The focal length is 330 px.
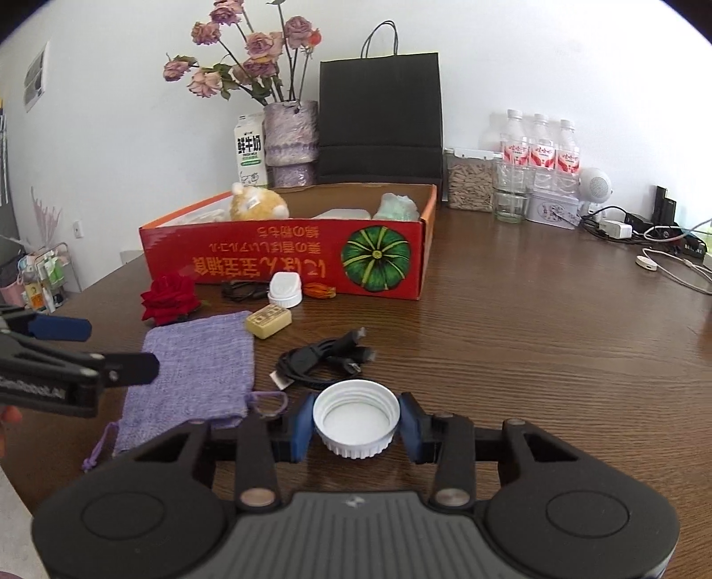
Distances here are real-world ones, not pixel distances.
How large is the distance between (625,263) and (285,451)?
540 millimetres

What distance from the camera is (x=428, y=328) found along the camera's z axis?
0.253m

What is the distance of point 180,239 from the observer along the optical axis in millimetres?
315

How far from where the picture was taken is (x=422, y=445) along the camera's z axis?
98 mm

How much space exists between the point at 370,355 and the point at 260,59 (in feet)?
2.052

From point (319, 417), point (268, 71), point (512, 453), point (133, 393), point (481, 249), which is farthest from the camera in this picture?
point (268, 71)

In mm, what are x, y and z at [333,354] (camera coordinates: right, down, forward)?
(-15, 21, 209)

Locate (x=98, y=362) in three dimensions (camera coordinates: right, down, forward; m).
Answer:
(-0.123, 0.019, 0.121)

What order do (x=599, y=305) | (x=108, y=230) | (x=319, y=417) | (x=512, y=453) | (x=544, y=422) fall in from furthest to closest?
(x=108, y=230) > (x=599, y=305) > (x=544, y=422) > (x=319, y=417) > (x=512, y=453)

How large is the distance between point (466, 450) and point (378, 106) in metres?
0.673

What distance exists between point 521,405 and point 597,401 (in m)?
0.058

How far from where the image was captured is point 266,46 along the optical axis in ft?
1.483

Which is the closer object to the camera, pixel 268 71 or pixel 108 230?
pixel 268 71

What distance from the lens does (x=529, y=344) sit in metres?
0.226

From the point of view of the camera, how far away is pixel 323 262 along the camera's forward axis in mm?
291

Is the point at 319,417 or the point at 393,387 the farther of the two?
the point at 393,387

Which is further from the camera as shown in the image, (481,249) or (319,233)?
(481,249)

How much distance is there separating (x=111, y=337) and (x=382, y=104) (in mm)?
613

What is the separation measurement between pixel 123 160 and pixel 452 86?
113.9 centimetres

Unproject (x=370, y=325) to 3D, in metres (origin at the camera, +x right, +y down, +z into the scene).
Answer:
(0.011, 0.003, 0.260)

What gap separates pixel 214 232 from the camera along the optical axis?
0.983 ft

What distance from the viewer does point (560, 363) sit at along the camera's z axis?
20.5 cm

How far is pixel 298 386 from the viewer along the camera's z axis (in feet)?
0.654
